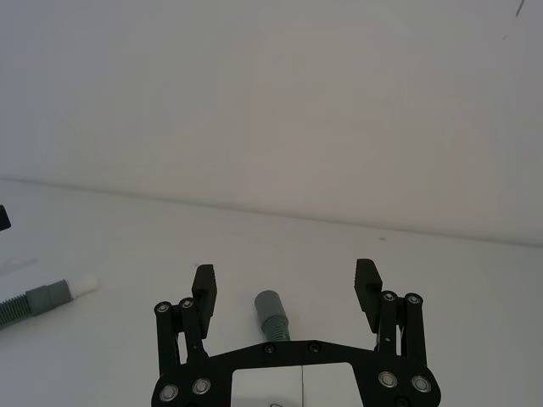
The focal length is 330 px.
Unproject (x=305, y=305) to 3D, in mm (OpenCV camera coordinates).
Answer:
(38, 117, 383)

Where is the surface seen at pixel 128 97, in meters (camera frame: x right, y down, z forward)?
(-0.235, -0.173, 0.539)

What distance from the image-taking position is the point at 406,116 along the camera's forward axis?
0.47 meters

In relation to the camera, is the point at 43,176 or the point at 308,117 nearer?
the point at 308,117

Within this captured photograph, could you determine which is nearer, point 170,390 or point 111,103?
point 170,390

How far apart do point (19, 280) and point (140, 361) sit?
216mm

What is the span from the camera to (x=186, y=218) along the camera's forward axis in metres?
0.53

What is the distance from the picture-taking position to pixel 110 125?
1.872ft

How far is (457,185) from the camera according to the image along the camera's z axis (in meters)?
0.51

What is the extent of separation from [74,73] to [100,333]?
422mm

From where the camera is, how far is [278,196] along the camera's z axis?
0.57m

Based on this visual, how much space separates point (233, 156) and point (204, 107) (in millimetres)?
91

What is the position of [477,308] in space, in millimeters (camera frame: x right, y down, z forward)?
(241, 124, 391)

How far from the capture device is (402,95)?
0.46 m

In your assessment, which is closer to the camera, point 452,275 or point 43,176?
point 452,275

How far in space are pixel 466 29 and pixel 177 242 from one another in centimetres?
47.0

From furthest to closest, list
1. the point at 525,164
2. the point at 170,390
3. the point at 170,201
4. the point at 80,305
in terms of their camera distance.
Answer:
the point at 170,201
the point at 525,164
the point at 80,305
the point at 170,390

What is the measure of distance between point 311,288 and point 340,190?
0.651 ft

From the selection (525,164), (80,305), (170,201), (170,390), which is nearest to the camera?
(170,390)

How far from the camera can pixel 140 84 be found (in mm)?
523

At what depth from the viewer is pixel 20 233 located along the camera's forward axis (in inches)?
19.36

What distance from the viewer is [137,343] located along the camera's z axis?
335 millimetres

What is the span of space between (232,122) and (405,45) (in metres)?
0.27
